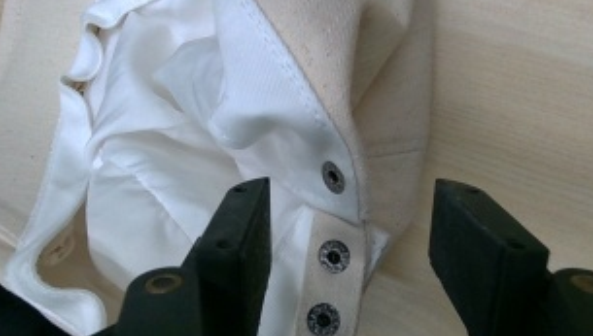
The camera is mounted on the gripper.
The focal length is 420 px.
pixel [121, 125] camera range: 18.4 cm
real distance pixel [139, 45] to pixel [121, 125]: 4.5 cm
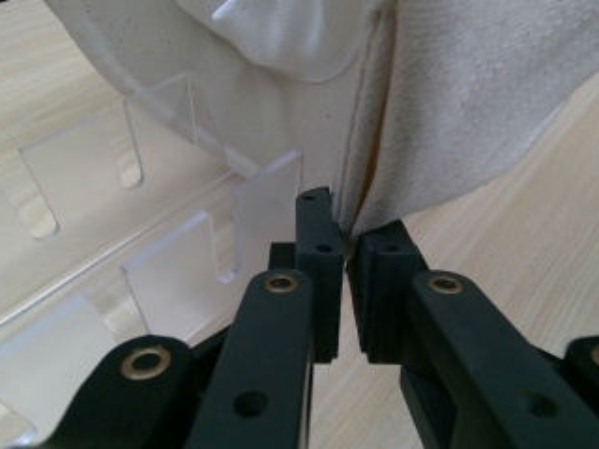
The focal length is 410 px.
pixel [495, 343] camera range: 6.0 cm
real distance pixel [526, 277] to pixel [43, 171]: 21.1 cm
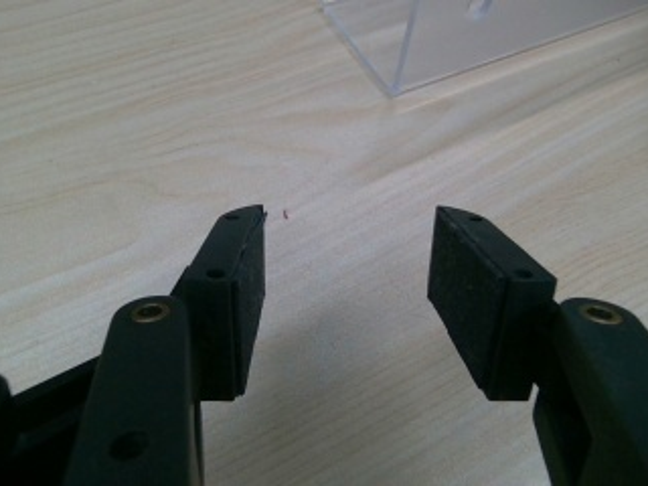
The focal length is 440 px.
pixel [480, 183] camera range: 16.8 cm
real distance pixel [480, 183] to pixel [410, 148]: 3.0 cm
